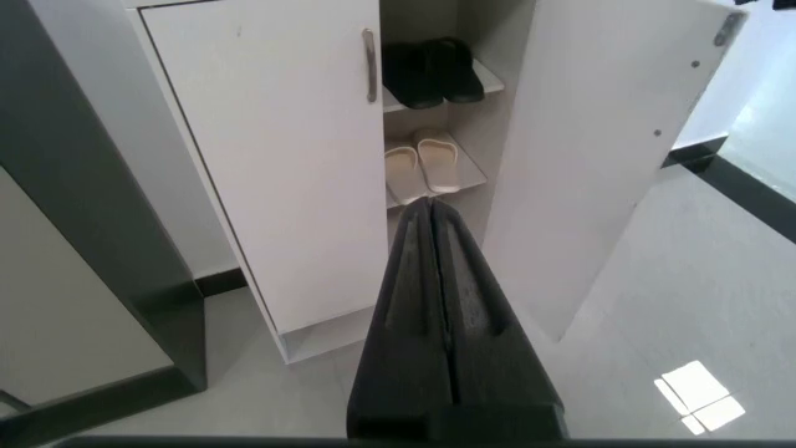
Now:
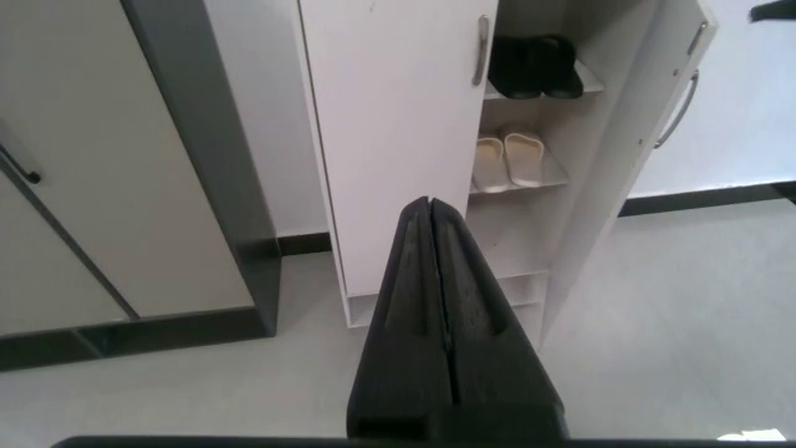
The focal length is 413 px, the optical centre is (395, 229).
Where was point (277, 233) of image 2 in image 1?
[194, 275]
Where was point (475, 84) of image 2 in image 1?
[371, 100]
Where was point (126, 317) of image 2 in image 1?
[13, 411]
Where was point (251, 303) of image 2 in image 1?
[169, 361]
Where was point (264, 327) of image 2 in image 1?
[191, 384]
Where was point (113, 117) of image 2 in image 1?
out of view
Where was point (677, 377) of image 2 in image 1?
[613, 352]
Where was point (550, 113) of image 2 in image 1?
[457, 116]
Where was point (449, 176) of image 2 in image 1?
[362, 196]
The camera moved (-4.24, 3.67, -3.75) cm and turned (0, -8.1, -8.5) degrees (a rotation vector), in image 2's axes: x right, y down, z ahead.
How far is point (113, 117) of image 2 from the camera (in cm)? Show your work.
In image 1: out of view, so can't triangulate
Estimated depth ≈ 53.4 cm
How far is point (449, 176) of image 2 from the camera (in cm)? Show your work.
In image 1: (362, 196)
Lens distortion: small
With the camera's turn undone = (362, 196) rotated by (0, 8.1, 8.5) degrees = (426, 196)
Disparity in x = 426 - 449 = -23 px
Pixels from centre = 426 - 395 = 31 px
Depth = (focal length · move right - pixels from centre · move ahead) / disparity = (413 · (-4.24) - 31 · (-3.75)) / (-23) = (-1751.12 - (-116.25)) / (-23) = -1634.87 / (-23) = 71.1 cm
